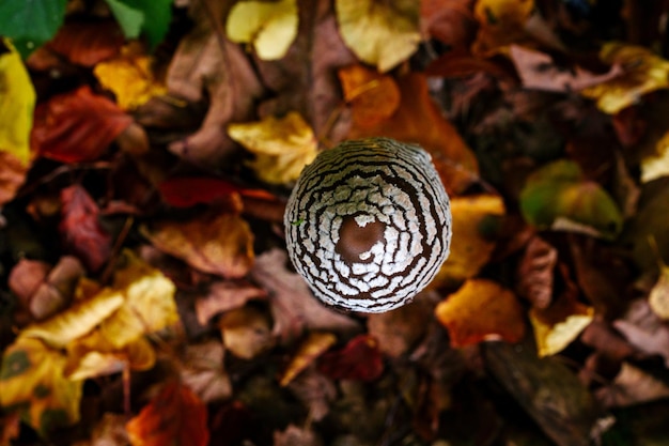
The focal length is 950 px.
Planning a pinch grasp on the green leaf seen at (569, 202): how wide is it (cm)?

The real-world width of the green leaf seen at (569, 202) is close to 3.2 centimetres.

I'm wondering whether the mushroom seen at (368, 224) is less wide than 10 centimetres.

Yep.

Depth to the green leaf seen at (569, 202), please. Answer in cm.

The scene depth at the green leaf seen at (569, 202) is 47.6 centimetres.

